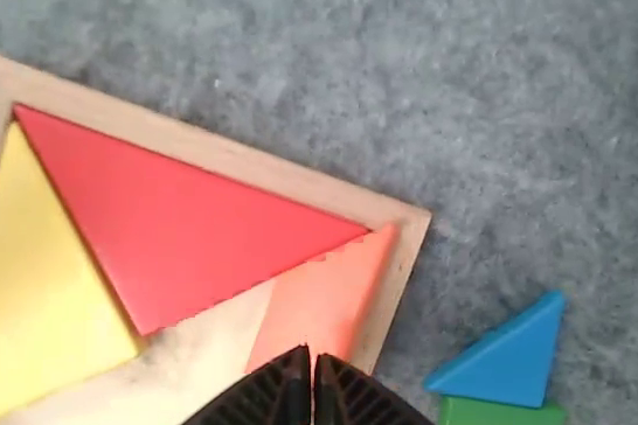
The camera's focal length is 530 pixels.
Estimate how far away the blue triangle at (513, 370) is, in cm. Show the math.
Physical span ≈ 2.5 cm
Edge pixels: (488, 333), (537, 405)
Apparent span = sqrt((537 - 488)^2 + (405 - 333)^2) = 87 px
Depth = focal length * physical span / apparent span = 530 * 2.5 / 87 = 15.2 cm
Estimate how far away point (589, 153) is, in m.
0.15
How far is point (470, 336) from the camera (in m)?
0.16
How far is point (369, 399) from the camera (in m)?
0.11
